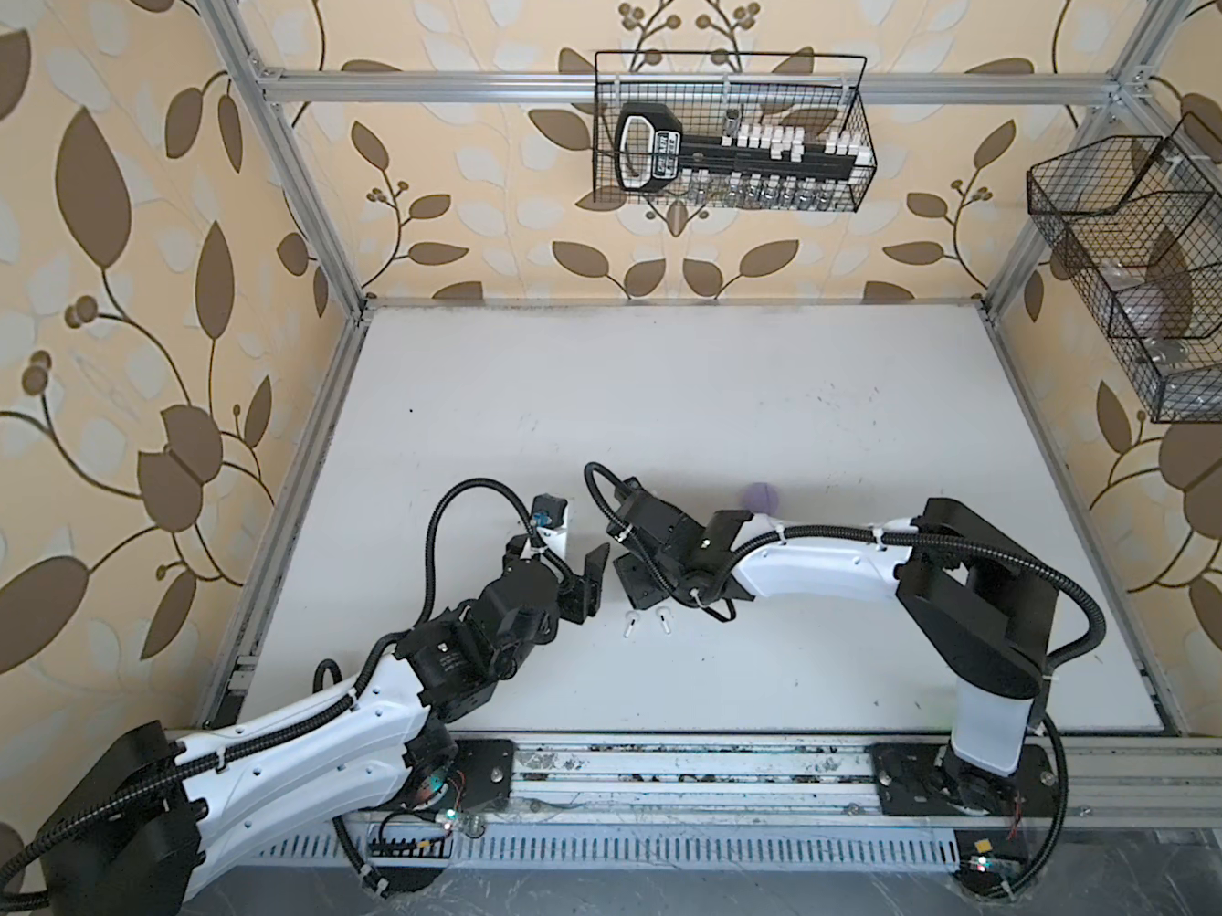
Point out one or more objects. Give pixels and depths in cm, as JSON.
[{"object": "black tool rack with handle", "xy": [653, 150], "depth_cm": 84.7}, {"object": "aluminium base rail", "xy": [557, 784], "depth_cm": 76.3}]
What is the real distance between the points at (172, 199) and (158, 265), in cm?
8.3
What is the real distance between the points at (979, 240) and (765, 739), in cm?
87.0
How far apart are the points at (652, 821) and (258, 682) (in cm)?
50.4
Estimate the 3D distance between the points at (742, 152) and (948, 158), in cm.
40.5
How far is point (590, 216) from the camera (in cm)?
111.1
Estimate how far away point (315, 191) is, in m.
1.09
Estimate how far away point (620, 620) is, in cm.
86.6
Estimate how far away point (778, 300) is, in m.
1.25
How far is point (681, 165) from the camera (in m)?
0.87
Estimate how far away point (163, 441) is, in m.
0.79
